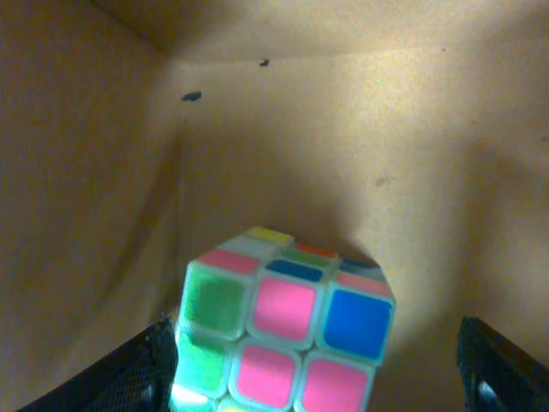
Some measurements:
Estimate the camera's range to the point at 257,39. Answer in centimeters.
Looks like 14.7 cm.
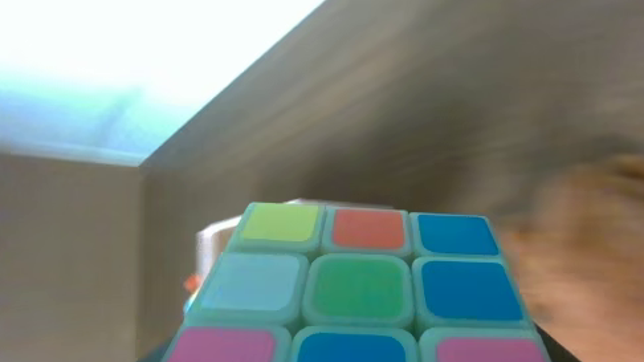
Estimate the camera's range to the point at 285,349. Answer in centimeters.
Looks like 6.8 cm.
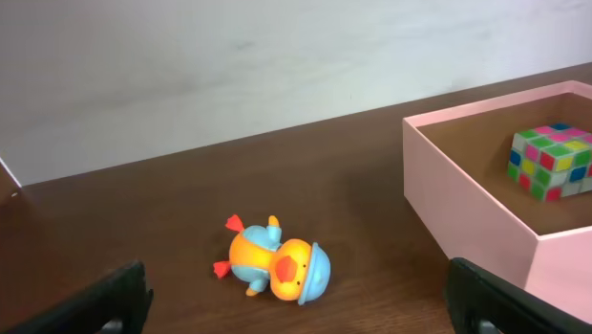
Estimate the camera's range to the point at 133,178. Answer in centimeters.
Looks like 57.3 cm.
